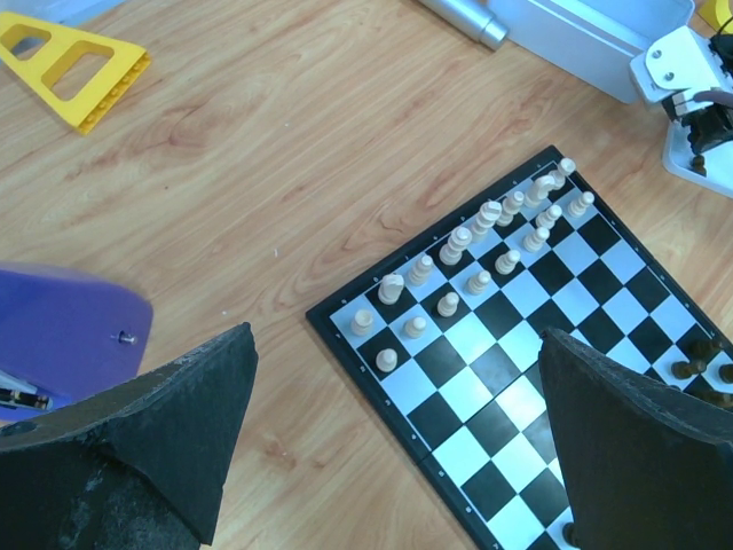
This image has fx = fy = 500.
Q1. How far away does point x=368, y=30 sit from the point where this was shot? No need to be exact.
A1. 51 centimetres

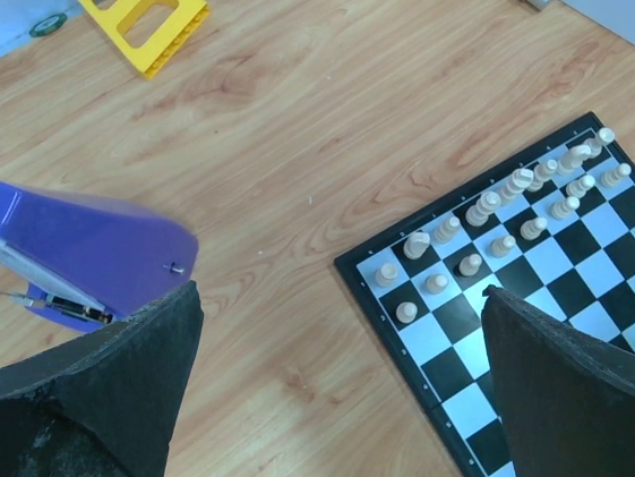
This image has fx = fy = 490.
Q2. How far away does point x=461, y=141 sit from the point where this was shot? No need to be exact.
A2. 45 centimetres

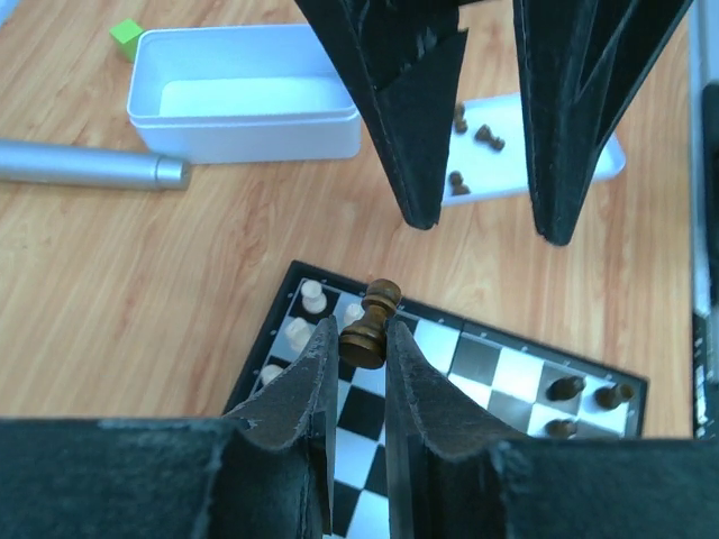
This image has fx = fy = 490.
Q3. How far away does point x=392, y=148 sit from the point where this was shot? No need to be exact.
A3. 14 centimetres

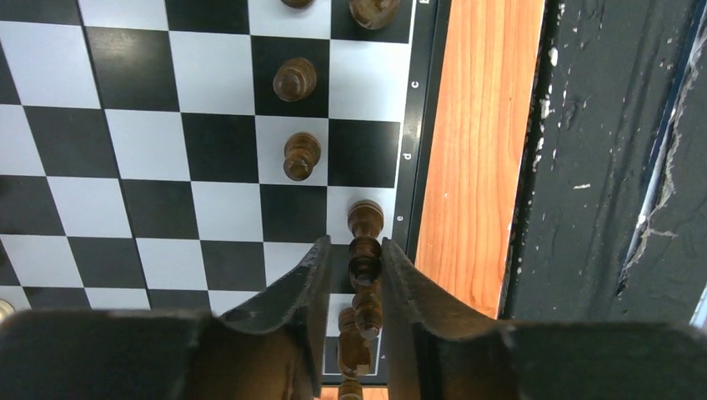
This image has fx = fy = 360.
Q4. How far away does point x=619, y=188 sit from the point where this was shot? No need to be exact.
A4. 19 centimetres

